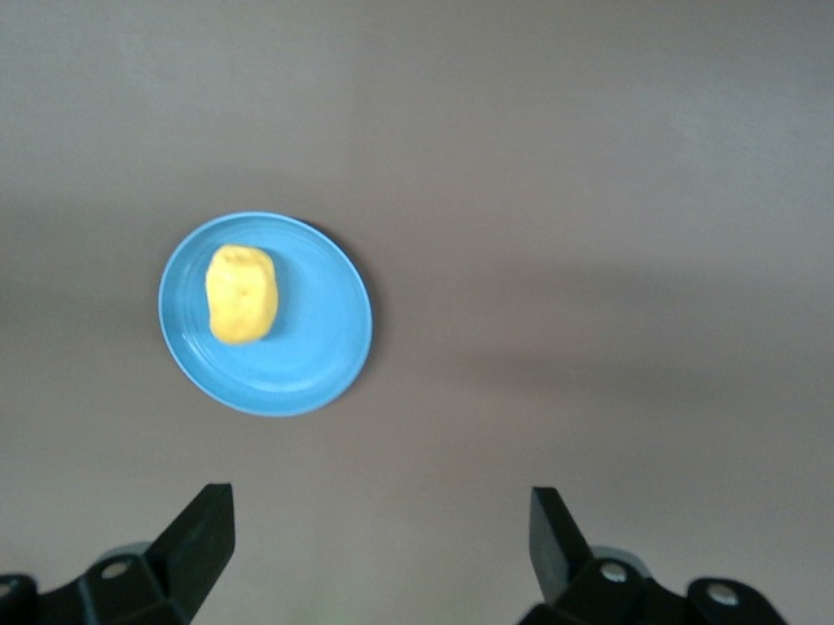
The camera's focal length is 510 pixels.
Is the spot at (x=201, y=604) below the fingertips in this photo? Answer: Yes.
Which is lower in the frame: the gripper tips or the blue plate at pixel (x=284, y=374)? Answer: The gripper tips.
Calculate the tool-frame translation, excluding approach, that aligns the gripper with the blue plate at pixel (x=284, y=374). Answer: Left 121mm, down 39mm.
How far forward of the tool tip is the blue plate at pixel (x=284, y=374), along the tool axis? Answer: 338mm.
